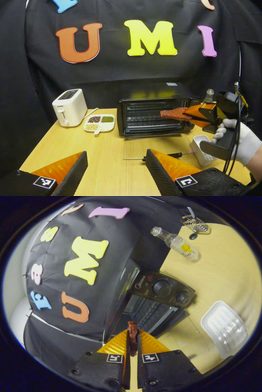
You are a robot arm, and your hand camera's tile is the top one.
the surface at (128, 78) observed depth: 75.1 cm.
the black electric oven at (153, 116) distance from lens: 55.6 cm.
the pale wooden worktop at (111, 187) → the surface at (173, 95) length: 41.9 cm.
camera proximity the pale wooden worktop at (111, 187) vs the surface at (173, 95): The pale wooden worktop at (111, 187).
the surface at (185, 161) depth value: 35.1 cm.
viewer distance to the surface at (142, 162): 36.7 cm.
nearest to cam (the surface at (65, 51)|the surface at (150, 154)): The surface at (150, 154).
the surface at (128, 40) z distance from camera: 68.0 cm.
